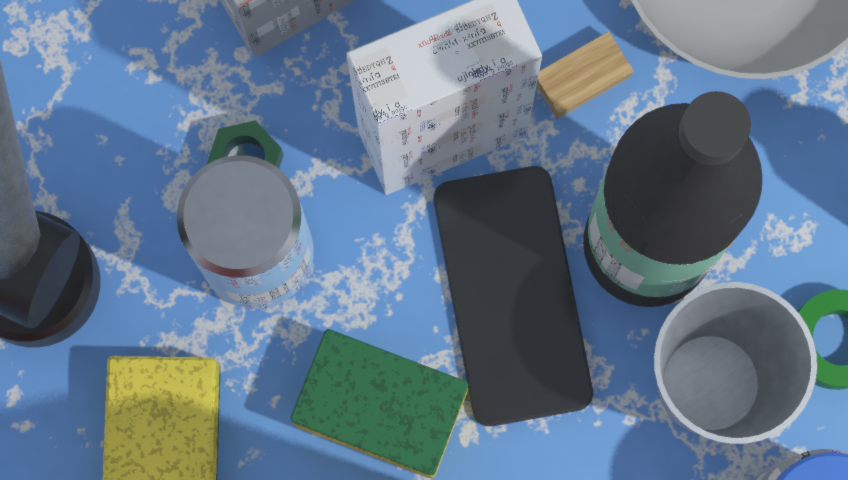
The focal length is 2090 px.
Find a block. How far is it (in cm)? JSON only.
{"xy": [583, 75], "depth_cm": 122.2}
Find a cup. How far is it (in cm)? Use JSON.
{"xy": [734, 363], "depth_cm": 120.3}
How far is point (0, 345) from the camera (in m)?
1.211
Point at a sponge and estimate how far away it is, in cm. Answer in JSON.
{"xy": [379, 403], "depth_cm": 117.0}
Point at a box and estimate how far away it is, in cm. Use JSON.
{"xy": [444, 90], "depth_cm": 105.0}
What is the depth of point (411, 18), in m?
1.244
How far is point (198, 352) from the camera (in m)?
1.210
